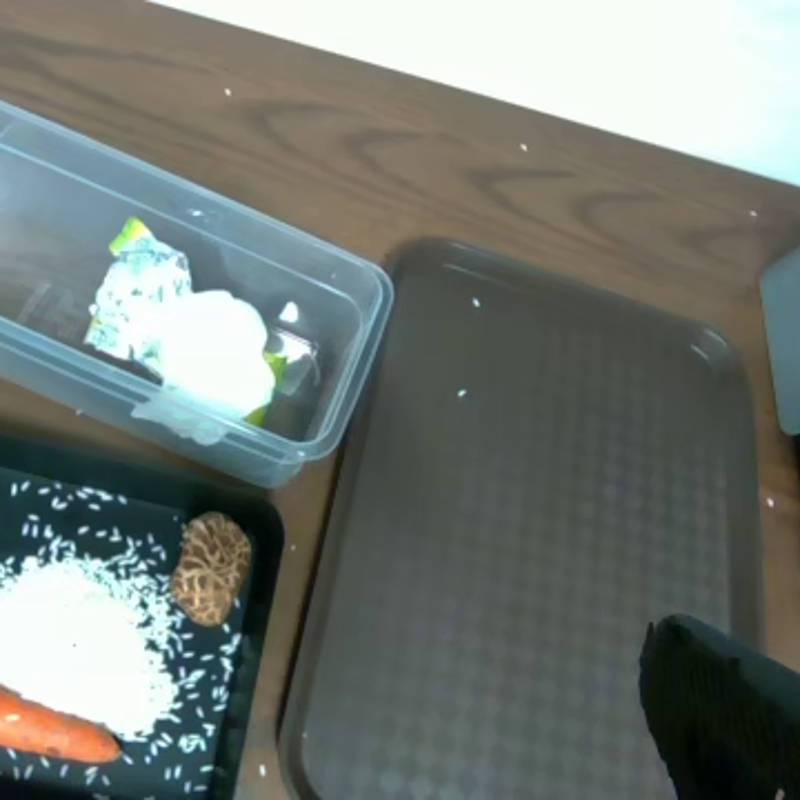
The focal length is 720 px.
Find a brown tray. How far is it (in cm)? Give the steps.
Location: (545, 518)
Edge pixels: (334, 509), (758, 608)
Span in pixels = √((758 - 334)² + (608 - 509)²) = 435 px
Actual span ≈ 30.5 cm
Depth = focal length · actual span / span in pixels = 720 · 30.5 / 435 = 50.5 cm
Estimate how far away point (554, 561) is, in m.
0.478
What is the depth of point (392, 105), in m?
0.622
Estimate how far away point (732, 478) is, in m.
0.532
